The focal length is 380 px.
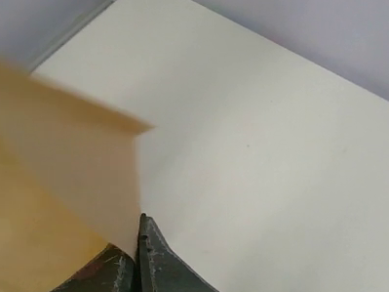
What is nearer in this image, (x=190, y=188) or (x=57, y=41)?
(x=190, y=188)

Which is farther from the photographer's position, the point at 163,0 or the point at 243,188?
the point at 163,0

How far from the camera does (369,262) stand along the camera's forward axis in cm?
43.4

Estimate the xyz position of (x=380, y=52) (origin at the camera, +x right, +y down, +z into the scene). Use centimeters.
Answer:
(23.2, -11.6, 51.6)

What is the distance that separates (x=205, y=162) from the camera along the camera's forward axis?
490 mm

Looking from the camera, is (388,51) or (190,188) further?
(388,51)

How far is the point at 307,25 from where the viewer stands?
1.820 ft

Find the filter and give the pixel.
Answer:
[18,185]

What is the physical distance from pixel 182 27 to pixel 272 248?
0.362 m

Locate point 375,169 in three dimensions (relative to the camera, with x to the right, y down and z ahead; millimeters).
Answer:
(220, 30, 493)

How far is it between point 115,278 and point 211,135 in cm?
43.2

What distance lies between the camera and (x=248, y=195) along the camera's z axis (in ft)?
1.537

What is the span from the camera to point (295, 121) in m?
0.525

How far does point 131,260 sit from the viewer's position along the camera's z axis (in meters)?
0.095

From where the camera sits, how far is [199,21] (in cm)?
61.7

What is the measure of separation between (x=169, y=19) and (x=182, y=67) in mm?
102

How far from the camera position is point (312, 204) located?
0.466 m

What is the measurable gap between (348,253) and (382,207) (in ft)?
0.242
